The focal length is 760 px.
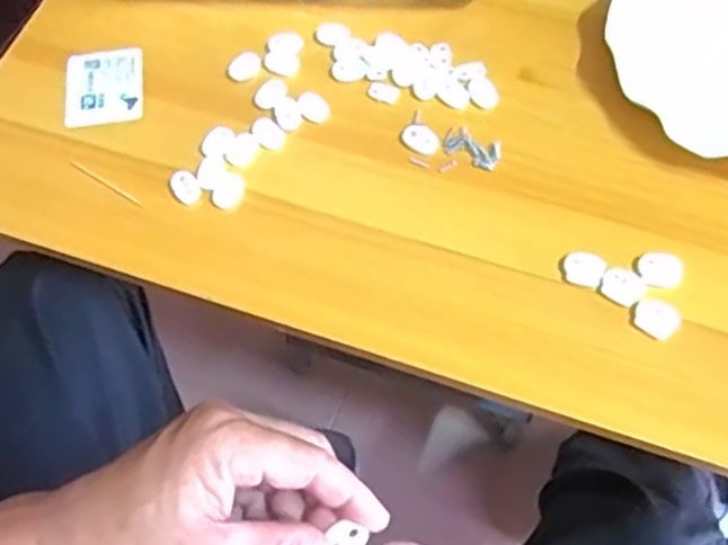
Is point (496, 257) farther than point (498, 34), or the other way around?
point (498, 34)

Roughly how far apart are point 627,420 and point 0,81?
446mm

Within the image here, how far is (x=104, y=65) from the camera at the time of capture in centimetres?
51.0

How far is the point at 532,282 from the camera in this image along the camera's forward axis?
1.423 ft

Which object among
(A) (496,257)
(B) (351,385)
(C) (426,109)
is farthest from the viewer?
(B) (351,385)

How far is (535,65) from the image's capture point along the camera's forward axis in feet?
1.64

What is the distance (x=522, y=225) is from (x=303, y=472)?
0.674 feet

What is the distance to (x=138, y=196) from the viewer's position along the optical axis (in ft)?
1.54

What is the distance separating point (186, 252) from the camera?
0.45 metres

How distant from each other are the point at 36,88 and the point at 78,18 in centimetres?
6.2

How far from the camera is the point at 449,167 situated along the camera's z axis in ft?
1.53

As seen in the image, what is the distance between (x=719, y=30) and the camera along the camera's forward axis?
497mm

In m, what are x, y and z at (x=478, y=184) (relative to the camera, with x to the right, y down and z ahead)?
(0.069, -0.054, 0.460)

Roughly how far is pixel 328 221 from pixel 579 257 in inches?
5.77

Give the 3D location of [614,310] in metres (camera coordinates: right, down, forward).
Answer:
(0.139, 0.021, 0.421)

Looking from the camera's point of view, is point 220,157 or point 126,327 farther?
point 126,327

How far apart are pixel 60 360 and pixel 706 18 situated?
482mm

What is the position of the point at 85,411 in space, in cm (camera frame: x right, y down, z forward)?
(-18.7, 9.3, 50.8)

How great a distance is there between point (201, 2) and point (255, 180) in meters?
0.15

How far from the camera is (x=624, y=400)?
402mm

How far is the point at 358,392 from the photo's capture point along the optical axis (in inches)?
35.85

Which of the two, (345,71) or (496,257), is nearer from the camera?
(496,257)

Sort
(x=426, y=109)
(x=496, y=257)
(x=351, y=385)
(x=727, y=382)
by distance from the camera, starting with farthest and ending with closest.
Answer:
(x=351, y=385), (x=426, y=109), (x=496, y=257), (x=727, y=382)
